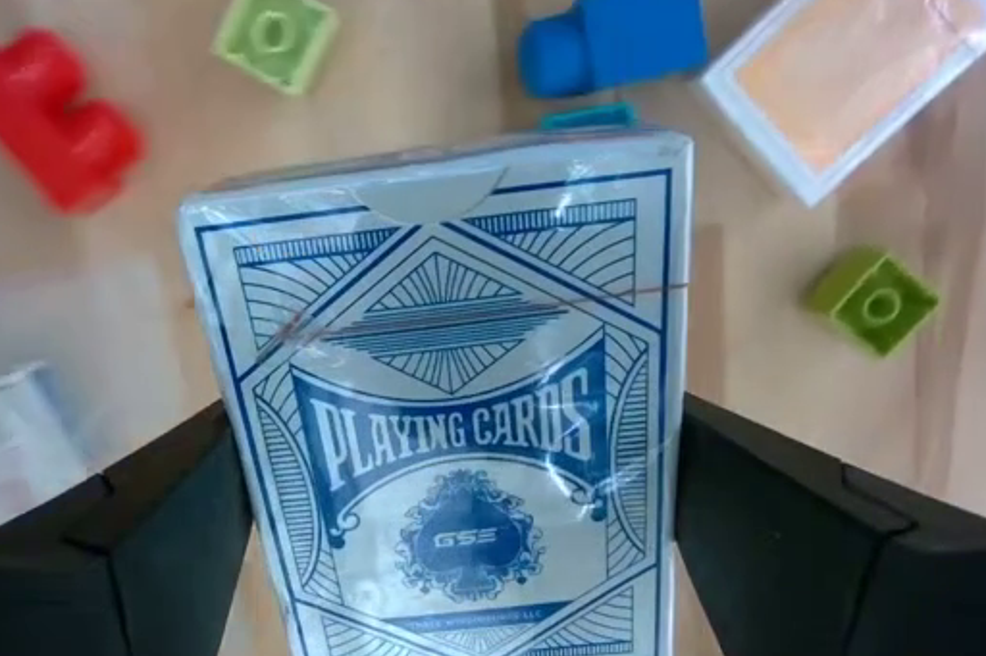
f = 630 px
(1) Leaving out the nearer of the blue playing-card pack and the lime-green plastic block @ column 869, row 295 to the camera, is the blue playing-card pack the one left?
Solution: no
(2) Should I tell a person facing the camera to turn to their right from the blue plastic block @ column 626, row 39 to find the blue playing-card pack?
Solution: yes
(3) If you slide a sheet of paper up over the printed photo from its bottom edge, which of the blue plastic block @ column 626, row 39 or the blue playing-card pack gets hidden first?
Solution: the blue playing-card pack
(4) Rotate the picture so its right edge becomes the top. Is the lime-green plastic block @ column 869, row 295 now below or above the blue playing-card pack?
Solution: above
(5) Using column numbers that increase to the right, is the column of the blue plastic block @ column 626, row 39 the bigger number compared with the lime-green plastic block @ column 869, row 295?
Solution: no
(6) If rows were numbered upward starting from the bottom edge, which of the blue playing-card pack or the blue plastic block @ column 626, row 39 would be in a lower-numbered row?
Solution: the blue playing-card pack
